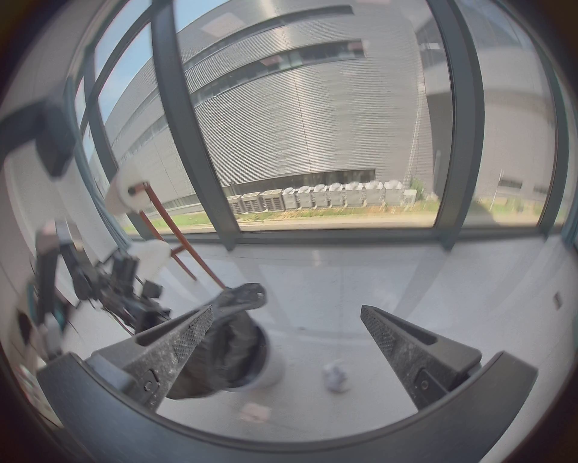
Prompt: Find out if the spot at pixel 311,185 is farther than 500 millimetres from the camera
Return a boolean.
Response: True

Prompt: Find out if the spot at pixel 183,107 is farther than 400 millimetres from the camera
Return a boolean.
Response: True

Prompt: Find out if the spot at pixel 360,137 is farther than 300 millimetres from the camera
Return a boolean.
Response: True

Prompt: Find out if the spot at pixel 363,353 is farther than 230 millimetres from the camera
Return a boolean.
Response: True

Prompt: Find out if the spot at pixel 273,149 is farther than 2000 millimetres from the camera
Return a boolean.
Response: False

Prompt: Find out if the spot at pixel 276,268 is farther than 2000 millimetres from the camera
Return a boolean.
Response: False

